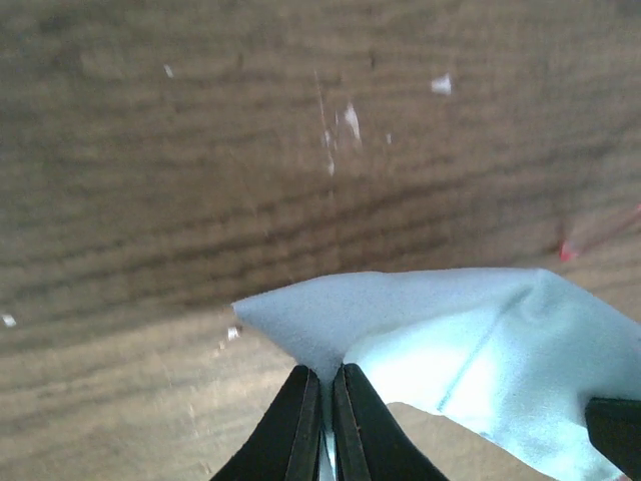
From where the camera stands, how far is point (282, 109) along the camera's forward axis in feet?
0.428

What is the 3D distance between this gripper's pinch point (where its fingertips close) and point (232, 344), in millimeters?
55

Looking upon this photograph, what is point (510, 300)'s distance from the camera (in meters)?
0.121

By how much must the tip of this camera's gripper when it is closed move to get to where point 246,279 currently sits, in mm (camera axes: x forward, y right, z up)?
(41, -28, 23)

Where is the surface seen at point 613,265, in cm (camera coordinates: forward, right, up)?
(17.2, 12.8, -0.9)

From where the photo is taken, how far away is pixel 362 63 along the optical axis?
0.134 meters

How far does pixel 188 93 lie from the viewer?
123 millimetres

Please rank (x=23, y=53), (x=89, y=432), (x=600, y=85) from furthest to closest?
(x=600, y=85)
(x=89, y=432)
(x=23, y=53)

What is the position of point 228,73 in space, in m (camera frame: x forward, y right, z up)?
(0.125, -0.031, 0.054)

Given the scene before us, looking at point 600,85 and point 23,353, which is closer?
point 23,353

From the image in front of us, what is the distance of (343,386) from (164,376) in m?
0.084

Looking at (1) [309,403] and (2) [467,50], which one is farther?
(2) [467,50]

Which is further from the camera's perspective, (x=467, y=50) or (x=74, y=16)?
(x=467, y=50)

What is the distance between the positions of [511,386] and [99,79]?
16.0cm

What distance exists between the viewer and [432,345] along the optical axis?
0.386ft

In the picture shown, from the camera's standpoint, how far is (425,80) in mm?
140

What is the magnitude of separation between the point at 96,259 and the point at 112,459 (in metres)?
0.071

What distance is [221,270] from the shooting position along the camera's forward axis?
0.134m

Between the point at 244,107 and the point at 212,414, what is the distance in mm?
108

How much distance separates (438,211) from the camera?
0.488 feet

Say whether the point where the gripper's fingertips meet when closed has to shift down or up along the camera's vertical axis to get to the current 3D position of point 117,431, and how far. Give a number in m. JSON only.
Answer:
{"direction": "down", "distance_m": 0.030}

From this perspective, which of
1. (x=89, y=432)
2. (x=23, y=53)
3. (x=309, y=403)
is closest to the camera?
(x=309, y=403)

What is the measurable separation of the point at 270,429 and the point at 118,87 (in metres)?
0.110

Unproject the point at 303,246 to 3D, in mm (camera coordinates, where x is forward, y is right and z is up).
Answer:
(139, -7, -1)

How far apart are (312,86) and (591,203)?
0.126 m

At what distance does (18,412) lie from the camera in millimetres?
126

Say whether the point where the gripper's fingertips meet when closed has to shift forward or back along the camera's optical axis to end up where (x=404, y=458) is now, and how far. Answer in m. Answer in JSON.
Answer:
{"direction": "back", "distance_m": 0.042}
